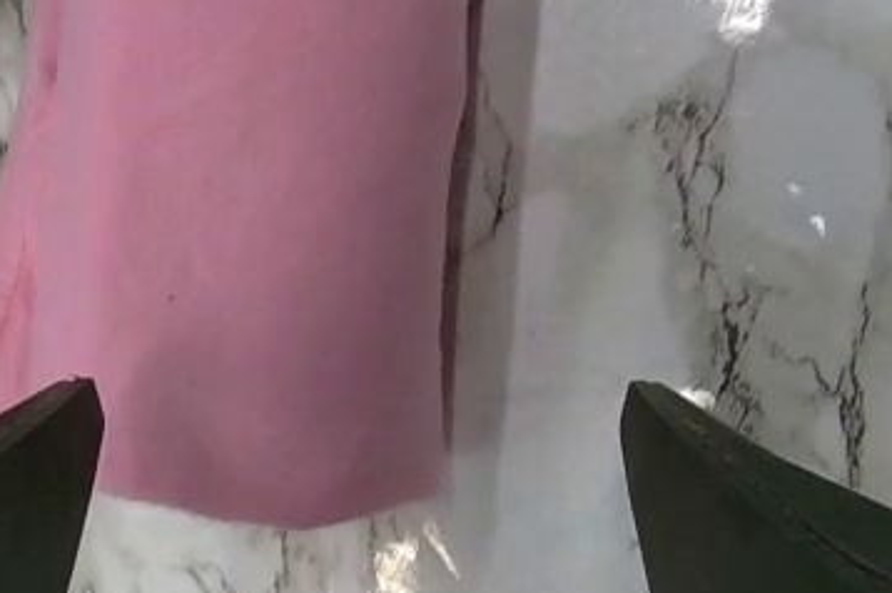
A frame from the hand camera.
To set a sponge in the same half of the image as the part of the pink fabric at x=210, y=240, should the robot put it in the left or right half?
Left
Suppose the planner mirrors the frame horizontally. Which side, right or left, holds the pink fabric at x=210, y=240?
Right
